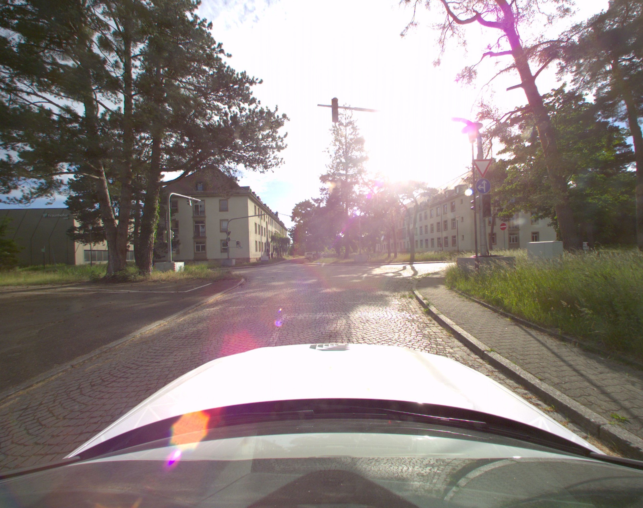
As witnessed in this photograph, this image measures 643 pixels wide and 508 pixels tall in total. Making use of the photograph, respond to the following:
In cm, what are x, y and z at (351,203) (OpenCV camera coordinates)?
(414, -785, 3915)

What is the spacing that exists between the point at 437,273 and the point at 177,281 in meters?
15.2

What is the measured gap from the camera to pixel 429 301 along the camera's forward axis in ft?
22.0

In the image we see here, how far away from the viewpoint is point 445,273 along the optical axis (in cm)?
1013

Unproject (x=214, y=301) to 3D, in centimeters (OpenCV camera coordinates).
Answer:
(-384, 169, 831)

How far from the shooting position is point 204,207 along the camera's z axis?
135 feet

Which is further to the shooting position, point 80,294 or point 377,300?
point 80,294

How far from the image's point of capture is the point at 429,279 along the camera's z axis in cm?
1214

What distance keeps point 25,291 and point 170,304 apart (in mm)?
8339

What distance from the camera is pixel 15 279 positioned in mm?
15103

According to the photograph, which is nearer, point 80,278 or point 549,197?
point 549,197

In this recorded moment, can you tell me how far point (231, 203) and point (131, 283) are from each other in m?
30.8

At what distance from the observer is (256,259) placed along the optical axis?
152 ft

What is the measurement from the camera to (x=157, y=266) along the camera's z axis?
17.4m

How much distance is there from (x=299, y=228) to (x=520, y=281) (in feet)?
146

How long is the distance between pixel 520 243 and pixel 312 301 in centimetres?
5186

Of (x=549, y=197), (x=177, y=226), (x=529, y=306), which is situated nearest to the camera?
(x=529, y=306)

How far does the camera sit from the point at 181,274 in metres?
15.7

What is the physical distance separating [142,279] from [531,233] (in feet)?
190

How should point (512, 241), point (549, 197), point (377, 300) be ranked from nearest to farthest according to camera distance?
point (377, 300), point (549, 197), point (512, 241)

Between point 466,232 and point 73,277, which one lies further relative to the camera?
point 466,232

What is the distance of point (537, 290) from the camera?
508 centimetres

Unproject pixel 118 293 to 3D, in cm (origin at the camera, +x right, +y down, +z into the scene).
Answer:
(-842, 164, 978)
